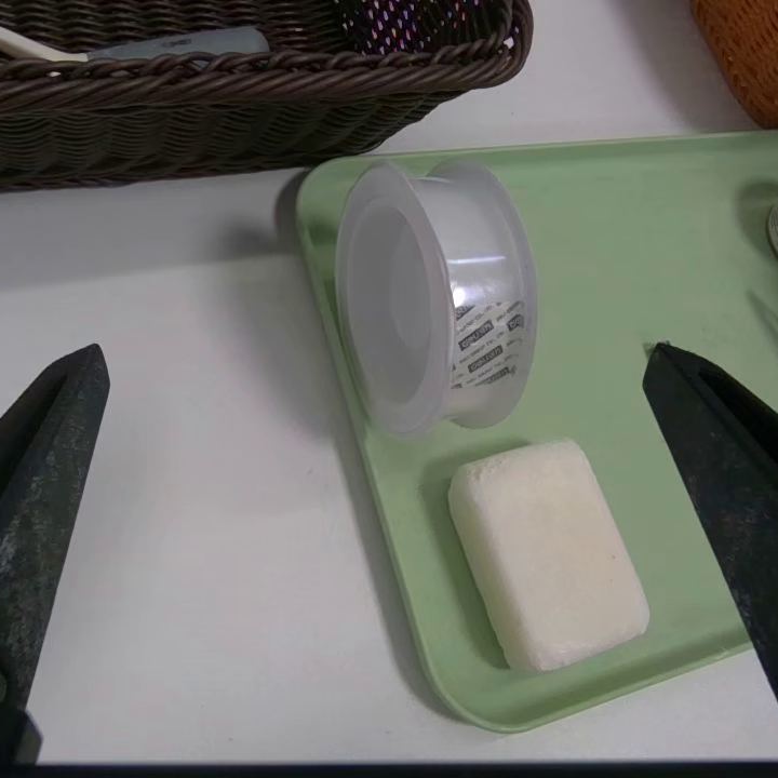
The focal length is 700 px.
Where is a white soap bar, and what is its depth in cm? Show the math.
Pixel: (558, 581)
Edges: (507, 452), (586, 656)
Size in the image = sqrt((586 - 507)**2 + (656 - 452)**2) = 219 px
Actual size ~ 8.3 cm
Distance = focal length * actual size / size in the image = 700 * 8.3 / 219 = 26.5 cm
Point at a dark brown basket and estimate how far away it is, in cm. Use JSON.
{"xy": [418, 63], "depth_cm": 26.9}
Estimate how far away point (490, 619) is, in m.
0.29
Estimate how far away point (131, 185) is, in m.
0.33
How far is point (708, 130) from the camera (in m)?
0.43
